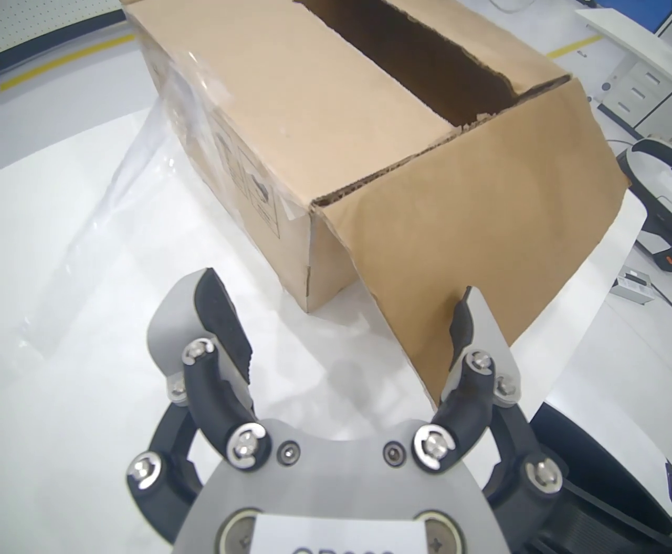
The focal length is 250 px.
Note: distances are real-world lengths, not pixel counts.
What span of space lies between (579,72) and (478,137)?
3.659 metres

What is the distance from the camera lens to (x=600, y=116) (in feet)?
6.144

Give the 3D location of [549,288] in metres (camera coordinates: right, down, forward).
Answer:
(0.145, 0.008, 0.170)

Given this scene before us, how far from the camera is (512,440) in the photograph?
2.80 inches

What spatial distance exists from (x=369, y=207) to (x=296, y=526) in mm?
105

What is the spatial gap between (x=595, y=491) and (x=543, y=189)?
743mm

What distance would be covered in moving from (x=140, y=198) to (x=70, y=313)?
0.462ft

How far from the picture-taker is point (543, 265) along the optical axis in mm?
165

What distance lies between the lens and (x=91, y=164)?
11.29 inches

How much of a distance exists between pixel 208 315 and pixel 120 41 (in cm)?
230.3

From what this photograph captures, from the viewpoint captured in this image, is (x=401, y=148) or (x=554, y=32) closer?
(x=401, y=148)

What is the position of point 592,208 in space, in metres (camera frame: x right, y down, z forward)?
(0.206, -0.056, 0.191)

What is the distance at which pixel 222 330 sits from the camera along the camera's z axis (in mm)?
95

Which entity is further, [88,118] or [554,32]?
[554,32]

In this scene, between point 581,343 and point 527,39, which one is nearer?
point 581,343

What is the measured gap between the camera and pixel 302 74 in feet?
0.455

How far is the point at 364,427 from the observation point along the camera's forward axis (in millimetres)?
219

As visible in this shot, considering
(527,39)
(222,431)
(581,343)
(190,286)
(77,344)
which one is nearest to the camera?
(222,431)

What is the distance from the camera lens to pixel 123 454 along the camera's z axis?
0.188 m

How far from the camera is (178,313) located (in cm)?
8.2

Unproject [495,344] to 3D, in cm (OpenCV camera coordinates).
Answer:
(5.8, 2.6, 9.4)

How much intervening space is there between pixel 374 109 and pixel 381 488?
0.160 metres

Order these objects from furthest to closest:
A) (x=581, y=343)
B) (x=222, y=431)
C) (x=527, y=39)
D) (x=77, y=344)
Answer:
1. (x=527, y=39)
2. (x=581, y=343)
3. (x=77, y=344)
4. (x=222, y=431)
